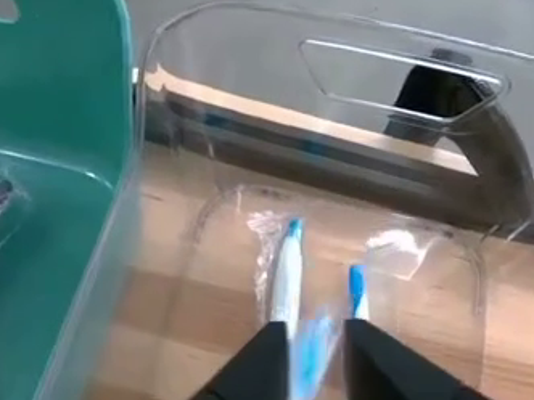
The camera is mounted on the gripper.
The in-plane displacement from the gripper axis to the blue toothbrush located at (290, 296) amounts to 4 mm left and 47 mm down.
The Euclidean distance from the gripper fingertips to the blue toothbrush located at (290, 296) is 124 mm.
